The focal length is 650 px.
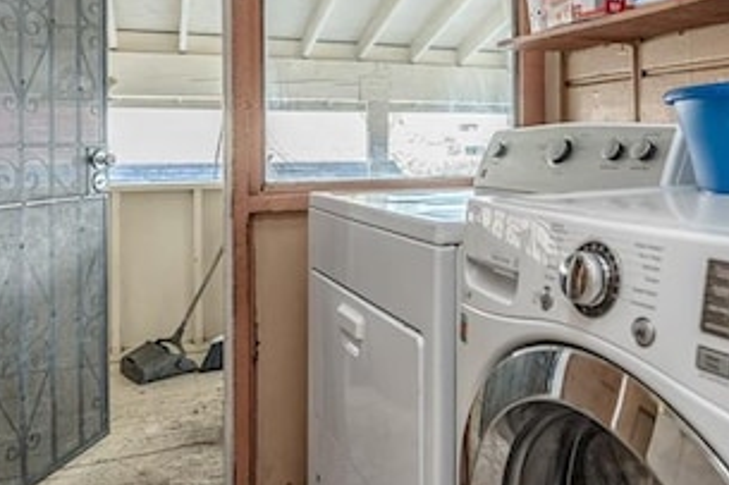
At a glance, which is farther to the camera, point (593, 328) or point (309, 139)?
point (309, 139)

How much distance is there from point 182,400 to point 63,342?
2.68 feet

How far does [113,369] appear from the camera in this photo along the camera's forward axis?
3.67 meters

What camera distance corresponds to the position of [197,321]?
4.06 metres

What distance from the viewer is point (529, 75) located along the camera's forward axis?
221 centimetres

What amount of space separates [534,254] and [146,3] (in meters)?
4.02

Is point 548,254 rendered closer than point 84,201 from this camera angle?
Yes

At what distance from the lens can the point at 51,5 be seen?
2.25 meters

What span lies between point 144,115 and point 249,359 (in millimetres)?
3011

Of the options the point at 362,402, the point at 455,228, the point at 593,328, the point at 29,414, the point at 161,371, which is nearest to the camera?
the point at 593,328

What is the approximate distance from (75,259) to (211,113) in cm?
231

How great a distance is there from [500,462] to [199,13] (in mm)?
3920

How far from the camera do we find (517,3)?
2.18 m

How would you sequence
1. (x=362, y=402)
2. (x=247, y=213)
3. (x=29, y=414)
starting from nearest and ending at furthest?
1. (x=362, y=402)
2. (x=247, y=213)
3. (x=29, y=414)

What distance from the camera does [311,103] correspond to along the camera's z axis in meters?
2.12

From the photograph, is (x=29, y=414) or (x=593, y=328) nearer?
(x=593, y=328)

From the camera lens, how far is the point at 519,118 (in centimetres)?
222

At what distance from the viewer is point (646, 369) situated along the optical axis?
682 millimetres

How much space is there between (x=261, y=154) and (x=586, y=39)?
1.03 metres

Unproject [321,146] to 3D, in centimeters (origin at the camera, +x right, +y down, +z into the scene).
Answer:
(-14, -33, 214)

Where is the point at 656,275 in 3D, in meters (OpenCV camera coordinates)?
(0.30, 0.03, 0.67)

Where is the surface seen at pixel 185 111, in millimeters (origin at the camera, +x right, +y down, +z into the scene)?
(-1245, -948, 4595)

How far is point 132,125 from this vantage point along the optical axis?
14.7 feet
